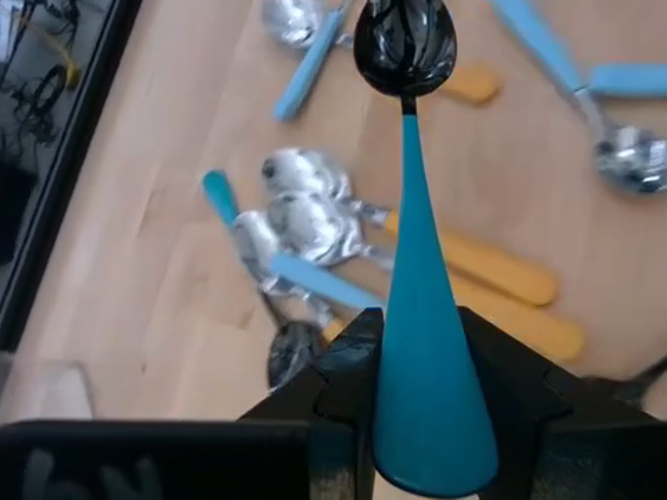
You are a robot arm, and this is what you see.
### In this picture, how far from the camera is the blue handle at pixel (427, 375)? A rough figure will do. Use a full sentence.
From the lens, the blue handle at pixel (427, 375) is about 8 centimetres away.

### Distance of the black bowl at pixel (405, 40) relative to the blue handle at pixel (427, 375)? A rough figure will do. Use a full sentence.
The blue handle at pixel (427, 375) and the black bowl at pixel (405, 40) sit about 9 centimetres from each other.

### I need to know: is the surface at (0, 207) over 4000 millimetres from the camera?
No.

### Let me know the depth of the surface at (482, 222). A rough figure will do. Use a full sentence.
The distance between the lens and the surface at (482, 222) is 24 centimetres.

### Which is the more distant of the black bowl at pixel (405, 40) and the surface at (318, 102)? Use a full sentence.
Between the black bowl at pixel (405, 40) and the surface at (318, 102), the more distant from the lens is the surface at (318, 102).

